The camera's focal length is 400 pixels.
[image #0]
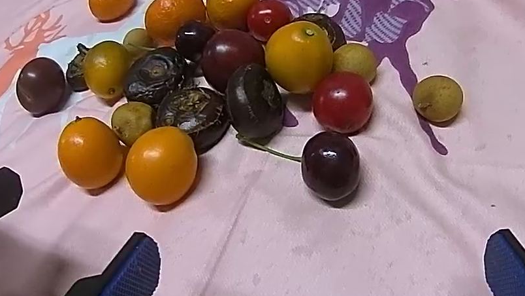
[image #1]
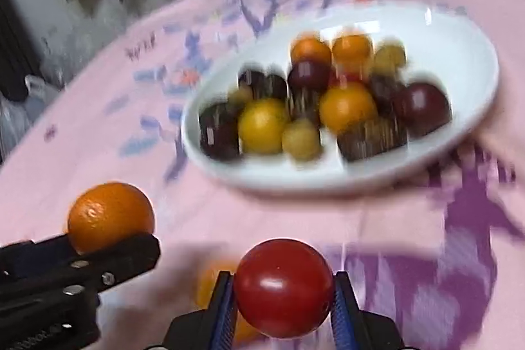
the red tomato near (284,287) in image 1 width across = 30 mm
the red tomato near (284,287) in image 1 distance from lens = 108 mm
